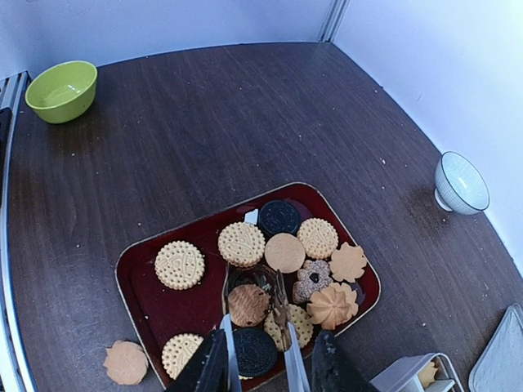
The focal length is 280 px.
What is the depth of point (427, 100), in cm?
49.6
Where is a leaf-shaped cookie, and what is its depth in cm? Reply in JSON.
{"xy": [347, 265], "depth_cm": 28.0}
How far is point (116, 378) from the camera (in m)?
0.174
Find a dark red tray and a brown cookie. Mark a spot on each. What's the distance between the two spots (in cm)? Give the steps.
Dark red tray: at (162, 312), depth ≈ 22.8 cm
Brown cookie: at (313, 277), depth ≈ 27.3 cm
Offset across the image ≈ 14.6 cm
Depth offset = 27.3 − 22.8 = 4.5 cm
Total distance = √(offset across the image² + depth offset²) = √(14.6² + 4.5²) = 15.3 cm
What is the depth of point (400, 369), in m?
0.219
